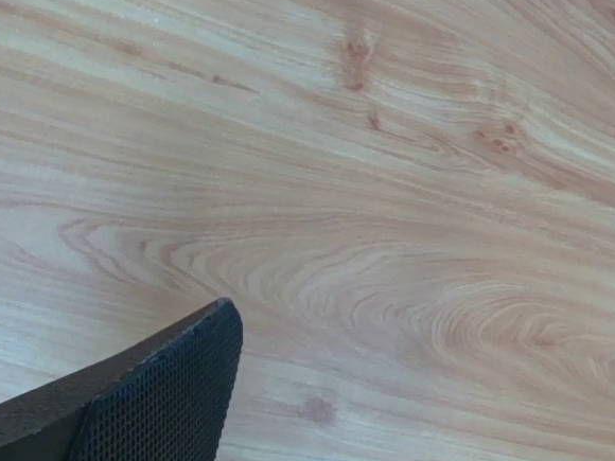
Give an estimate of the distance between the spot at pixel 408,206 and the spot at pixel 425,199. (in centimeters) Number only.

1

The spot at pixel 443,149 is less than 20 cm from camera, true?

Nope.

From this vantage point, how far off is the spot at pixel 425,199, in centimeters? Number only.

35

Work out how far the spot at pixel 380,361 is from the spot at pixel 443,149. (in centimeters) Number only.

11

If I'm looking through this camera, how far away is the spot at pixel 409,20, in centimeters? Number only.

35

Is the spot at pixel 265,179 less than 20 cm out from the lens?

Nope.

